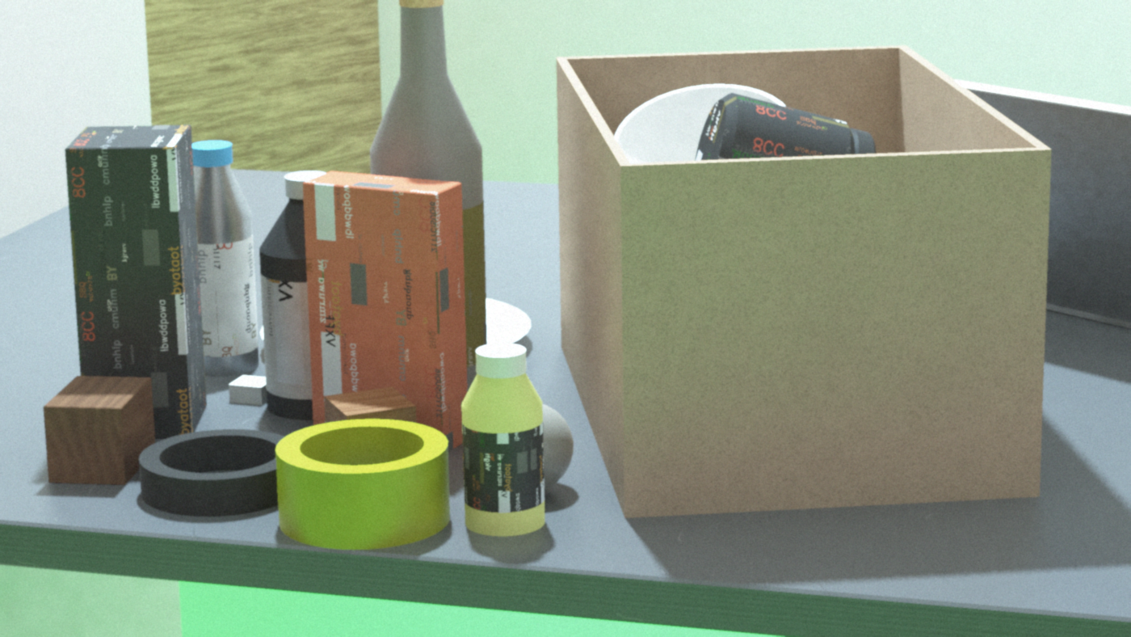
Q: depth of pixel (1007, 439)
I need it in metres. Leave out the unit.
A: 1.60
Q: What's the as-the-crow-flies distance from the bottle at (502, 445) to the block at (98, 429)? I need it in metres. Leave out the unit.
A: 0.28
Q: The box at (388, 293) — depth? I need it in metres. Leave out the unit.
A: 1.70
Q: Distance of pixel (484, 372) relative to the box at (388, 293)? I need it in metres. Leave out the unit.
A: 0.17
